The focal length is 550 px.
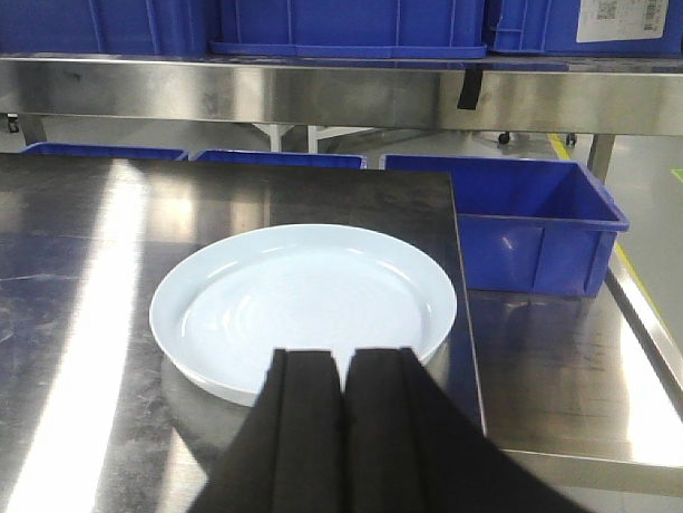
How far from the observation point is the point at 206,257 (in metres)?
0.382

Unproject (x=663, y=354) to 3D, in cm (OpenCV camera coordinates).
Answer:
(49.7, 15.0, 86.1)

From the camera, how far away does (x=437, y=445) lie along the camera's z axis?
81mm

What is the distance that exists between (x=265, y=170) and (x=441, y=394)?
0.505 m

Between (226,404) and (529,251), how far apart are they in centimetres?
73.5

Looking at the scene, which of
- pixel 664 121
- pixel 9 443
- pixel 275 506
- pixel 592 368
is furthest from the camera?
pixel 592 368

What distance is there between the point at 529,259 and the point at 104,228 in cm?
68.6

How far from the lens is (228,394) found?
274 mm

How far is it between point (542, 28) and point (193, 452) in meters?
0.646

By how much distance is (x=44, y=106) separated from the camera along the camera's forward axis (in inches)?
23.34

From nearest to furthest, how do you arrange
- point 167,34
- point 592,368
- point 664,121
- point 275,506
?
point 275,506 → point 664,121 → point 167,34 → point 592,368

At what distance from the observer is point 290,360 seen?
10.6cm

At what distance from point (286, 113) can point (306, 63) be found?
63 mm

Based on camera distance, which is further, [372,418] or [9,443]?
[9,443]

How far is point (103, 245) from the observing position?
43.4 cm

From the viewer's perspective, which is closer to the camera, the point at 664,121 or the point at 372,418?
the point at 372,418

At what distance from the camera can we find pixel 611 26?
2.202 ft

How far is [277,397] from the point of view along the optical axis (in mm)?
96

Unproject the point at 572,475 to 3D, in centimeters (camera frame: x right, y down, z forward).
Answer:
(32.0, 30.4, 78.0)

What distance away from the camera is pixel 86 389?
0.970ft

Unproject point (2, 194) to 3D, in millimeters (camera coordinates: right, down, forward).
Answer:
(-323, -59, 526)

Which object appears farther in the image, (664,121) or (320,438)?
(664,121)

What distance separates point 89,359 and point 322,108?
1.113ft
